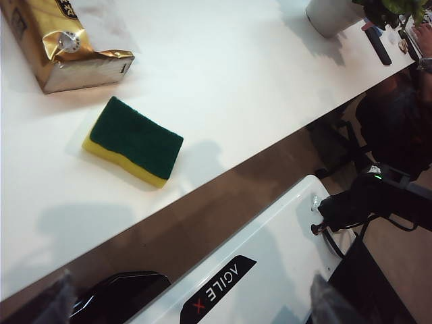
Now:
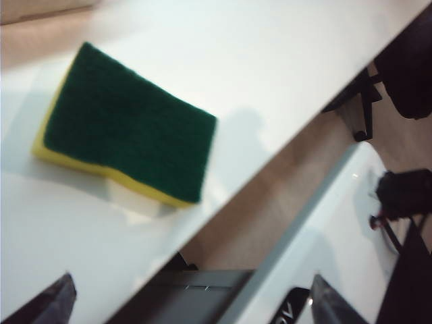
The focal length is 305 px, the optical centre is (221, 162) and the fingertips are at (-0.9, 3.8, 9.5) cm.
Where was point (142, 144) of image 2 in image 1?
[138, 146]
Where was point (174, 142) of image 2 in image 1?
[156, 147]
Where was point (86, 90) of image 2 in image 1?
[112, 117]
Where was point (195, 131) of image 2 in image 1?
[169, 143]
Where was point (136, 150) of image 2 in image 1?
[135, 148]
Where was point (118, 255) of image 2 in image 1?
[121, 207]
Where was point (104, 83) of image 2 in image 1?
[121, 115]
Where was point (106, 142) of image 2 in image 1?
[120, 141]
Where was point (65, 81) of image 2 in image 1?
[102, 112]
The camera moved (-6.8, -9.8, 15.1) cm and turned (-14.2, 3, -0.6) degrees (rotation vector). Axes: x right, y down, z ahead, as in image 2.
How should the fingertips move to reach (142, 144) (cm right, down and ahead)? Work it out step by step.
In image 1: (138, 146)
Lens distortion: small
Corrected for the turn = (138, 146) rotated by (14.2, -3, 0.6) degrees = (117, 66)
Disparity in y = 66 - 144 = -78 px
Pixels from centre = 66 - 162 = -96 px
Depth = (focal length * move down - pixels from centre * move ahead) / disparity = (305 * (-9.8) - (-96) * 15.1) / (-78) = (-2989 - (-1449.6)) / (-78) = -1539.4 / (-78) = 19.7 cm
Right of the camera = (x - centre x) * depth / focal length = (142 - 221) * 19.7 / 305 = -5.1 cm
Down from the camera = (y - centre y) * depth / focal length = (144 - 162) * 19.7 / 305 = -1.2 cm
Offset = (right, down, depth) - fingertips = (-5.1, -1.2, 19.7) - (-0.9, 3.8, 9.5) = (-4.2, -5.0, 10.2) cm
Is that point where the fingertips would close? no
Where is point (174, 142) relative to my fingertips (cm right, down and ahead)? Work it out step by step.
In image 1: (156, 147)
Lens distortion: small
Corrected for the turn = (156, 147) rotated by (14.2, -3, 0.6) degrees = (136, 67)
Disparity in y = 67 - 142 = -75 px
Pixels from centre = 67 - 162 = -95 px
Depth = (focal length * move down - pixels from centre * move ahead) / disparity = (305 * (-9.8) - (-95) * 15.1) / (-75) = (-2989 - (-1434.5)) / (-75) = -1554.5 / (-75) = 20.7 cm
Right of the camera = (x - centre x) * depth / focal length = (174 - 221) * 20.7 / 305 = -3.2 cm
Down from the camera = (y - centre y) * depth / focal length = (142 - 162) * 20.7 / 305 = -1.4 cm
Offset = (right, down, depth) - fingertips = (-3.2, -1.4, 20.7) - (-0.9, 3.8, 9.5) = (-2.3, -5.2, 11.2) cm
Is that point where the fingertips would close? no
